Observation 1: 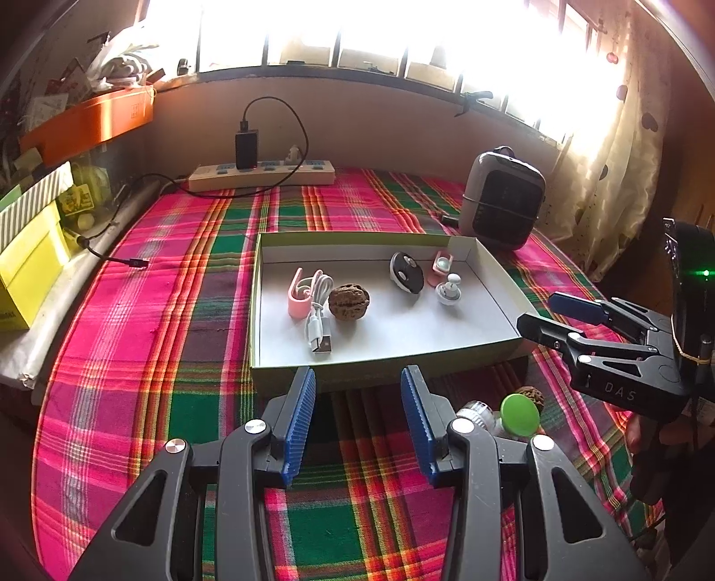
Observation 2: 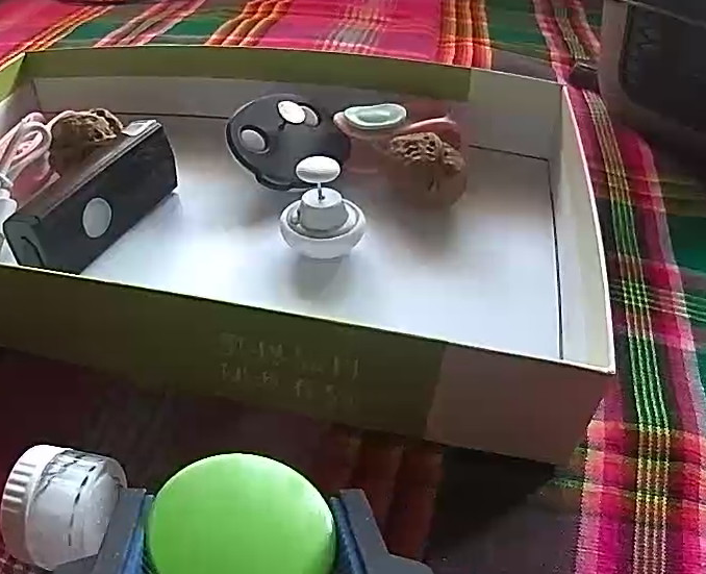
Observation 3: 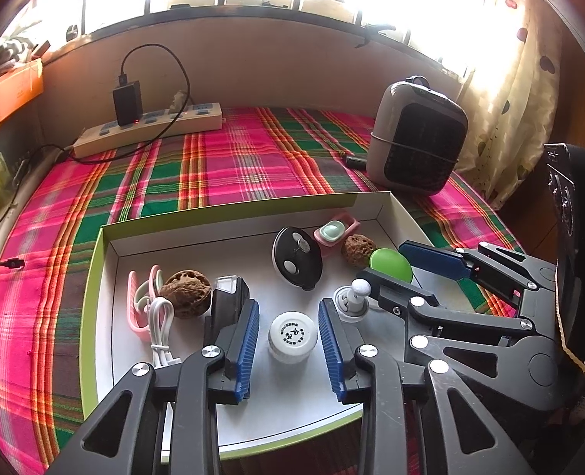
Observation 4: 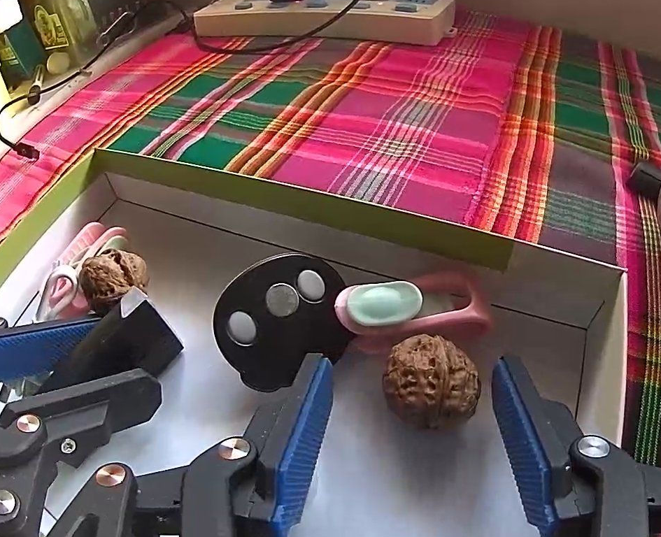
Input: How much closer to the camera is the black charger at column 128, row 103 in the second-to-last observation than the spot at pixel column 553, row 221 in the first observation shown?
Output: 42.2 centimetres
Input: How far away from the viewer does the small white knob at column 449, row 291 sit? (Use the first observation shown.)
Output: roughly 24.7 centimetres
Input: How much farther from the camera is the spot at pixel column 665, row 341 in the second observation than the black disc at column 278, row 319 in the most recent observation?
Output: 5.3 centimetres
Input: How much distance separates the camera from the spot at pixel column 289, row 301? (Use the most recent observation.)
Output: roughly 13.3 centimetres
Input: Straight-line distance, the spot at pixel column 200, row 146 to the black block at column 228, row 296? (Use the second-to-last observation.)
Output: roughly 23.6 centimetres
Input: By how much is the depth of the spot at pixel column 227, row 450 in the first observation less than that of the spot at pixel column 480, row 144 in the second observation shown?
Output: 19.3 centimetres
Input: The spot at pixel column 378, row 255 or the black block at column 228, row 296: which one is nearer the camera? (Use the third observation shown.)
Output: the black block at column 228, row 296
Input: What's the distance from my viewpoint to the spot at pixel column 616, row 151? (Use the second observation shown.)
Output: roughly 27.2 centimetres
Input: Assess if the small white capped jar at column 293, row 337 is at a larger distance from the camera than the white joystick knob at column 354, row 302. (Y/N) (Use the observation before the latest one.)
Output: N
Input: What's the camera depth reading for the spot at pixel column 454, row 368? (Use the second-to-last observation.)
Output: roughly 6.3 centimetres
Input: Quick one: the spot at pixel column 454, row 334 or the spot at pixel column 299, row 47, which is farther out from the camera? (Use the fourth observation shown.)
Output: the spot at pixel column 299, row 47
